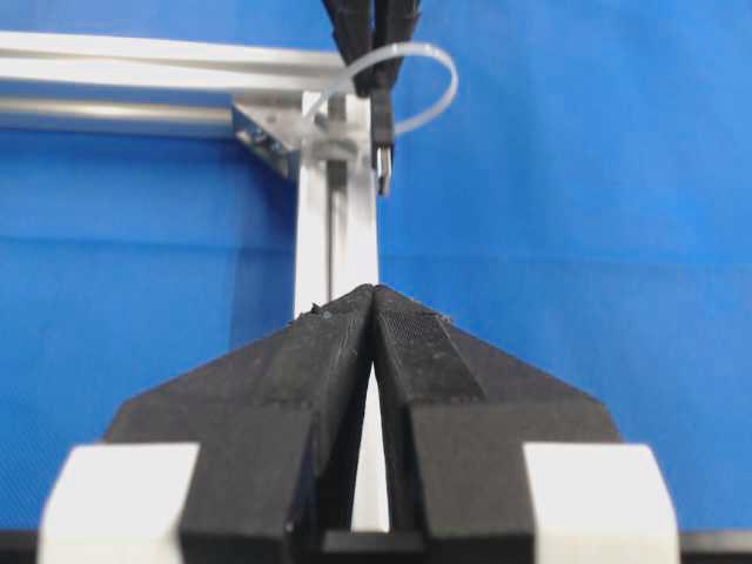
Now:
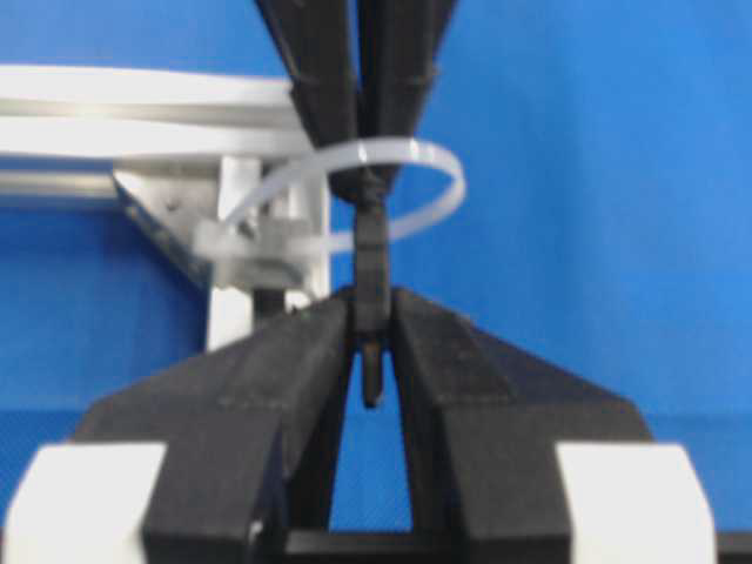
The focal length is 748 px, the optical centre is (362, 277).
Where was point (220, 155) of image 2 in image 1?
[302, 91]
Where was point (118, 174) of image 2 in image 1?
[234, 102]
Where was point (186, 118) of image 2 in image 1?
[277, 73]
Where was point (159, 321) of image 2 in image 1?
[258, 200]
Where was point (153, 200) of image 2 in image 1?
[257, 116]
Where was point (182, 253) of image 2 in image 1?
[277, 148]
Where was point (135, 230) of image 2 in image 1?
[244, 150]
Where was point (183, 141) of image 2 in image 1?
[277, 83]
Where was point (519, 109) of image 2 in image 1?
[496, 86]
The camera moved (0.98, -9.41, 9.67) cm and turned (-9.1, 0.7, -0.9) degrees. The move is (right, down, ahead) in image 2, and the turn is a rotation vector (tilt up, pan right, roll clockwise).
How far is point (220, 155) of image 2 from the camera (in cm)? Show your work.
In image 1: (302, 91)
Lens distortion: small
Corrected for the turn = (302, 91) rotated by (9.1, -0.7, 0.9) degrees = (293, -43)
Parallax in y = -43 - 155 = -198 px
Pixels from centre = -43 - 277 = -320 px
Depth = (focal length × move down - pixels from centre × move ahead) / parallax = (748 × (-9.41) - (-320) × 9.67) / (-198) = (-7038.68 - (-3094.4)) / (-198) = -3944.28 / (-198) = 19.9 cm
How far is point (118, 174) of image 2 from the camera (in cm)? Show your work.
In image 1: (234, 102)
Lens distortion: small
Corrected for the turn = (234, 102) rotated by (9.1, -0.7, 0.9) degrees = (221, -32)
Parallax in y = -32 - 174 = -206 px
Pixels from centre = -32 - 277 = -309 px
Depth = (focal length × move down - pixels from centre × move ahead) / parallax = (748 × (-9.41) - (-309) × 9.67) / (-206) = (-7038.68 - (-2988.03)) / (-206) = -4050.65 / (-206) = 19.7 cm
